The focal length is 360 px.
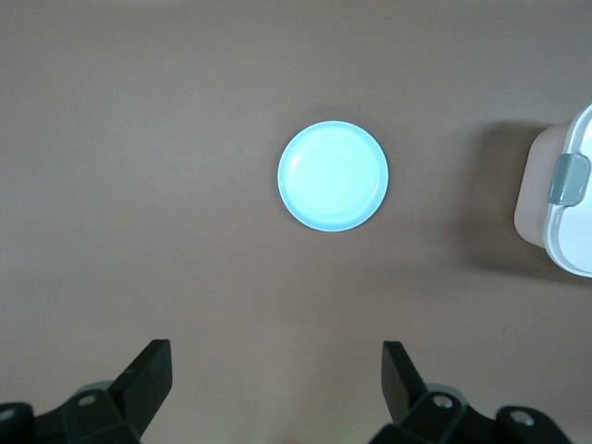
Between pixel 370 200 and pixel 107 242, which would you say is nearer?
pixel 370 200

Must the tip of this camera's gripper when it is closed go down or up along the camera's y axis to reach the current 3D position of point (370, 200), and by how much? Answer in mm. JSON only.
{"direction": "up", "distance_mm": 106}

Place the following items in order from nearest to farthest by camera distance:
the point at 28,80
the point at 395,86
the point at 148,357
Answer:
the point at 148,357 → the point at 395,86 → the point at 28,80

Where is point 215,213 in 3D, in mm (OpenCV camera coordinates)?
(-151, -23, 647)

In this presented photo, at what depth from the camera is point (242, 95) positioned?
618 mm

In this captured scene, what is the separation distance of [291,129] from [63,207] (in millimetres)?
451

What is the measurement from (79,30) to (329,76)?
0.45 m

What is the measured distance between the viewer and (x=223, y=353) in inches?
26.76

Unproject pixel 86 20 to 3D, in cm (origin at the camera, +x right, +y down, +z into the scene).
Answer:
(-37.0, -35.8, 61.9)

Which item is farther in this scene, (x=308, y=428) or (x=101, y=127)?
(x=308, y=428)

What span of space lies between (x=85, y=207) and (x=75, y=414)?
661 mm

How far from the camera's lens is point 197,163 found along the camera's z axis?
0.64m

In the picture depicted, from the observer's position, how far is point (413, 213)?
623 mm

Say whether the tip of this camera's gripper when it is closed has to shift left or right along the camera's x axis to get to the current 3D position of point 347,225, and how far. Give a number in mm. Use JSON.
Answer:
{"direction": "right", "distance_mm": 94}

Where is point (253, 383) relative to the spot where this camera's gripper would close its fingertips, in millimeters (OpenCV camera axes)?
(-76, 239, 519)

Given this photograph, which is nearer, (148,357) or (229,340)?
(148,357)

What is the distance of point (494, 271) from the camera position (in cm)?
62.6

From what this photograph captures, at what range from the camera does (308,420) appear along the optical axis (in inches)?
26.99

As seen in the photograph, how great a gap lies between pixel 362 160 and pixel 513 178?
0.850 feet

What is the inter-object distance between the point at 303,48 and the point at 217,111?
0.594 ft

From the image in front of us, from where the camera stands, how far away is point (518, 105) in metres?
0.59

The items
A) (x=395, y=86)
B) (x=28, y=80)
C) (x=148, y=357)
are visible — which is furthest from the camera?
(x=28, y=80)

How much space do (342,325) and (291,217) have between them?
0.22m

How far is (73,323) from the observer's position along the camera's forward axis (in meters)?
0.69

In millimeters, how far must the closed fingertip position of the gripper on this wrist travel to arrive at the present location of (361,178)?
488

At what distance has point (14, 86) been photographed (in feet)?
2.11

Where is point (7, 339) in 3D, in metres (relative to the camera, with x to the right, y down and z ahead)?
(-0.578, 0.226, 0.706)
